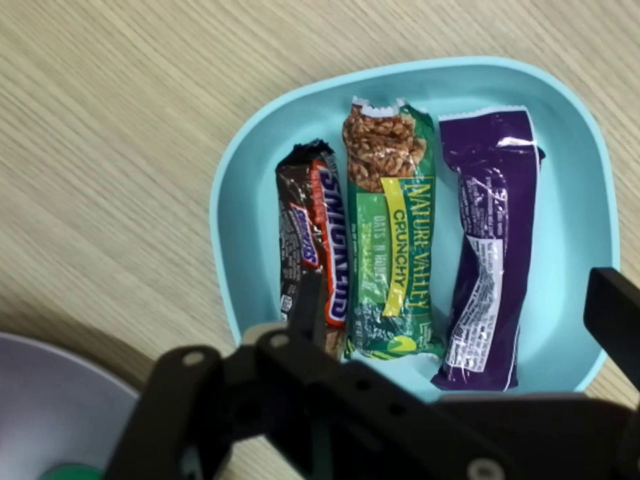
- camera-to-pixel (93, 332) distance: 27.6 cm
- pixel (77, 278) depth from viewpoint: 27.0 cm
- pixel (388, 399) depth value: 8.9 cm
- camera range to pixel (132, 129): 24.8 cm
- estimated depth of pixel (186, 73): 24.0 cm
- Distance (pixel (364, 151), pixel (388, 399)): 14.6 cm
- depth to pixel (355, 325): 24.3 cm
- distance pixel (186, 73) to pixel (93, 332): 14.7 cm
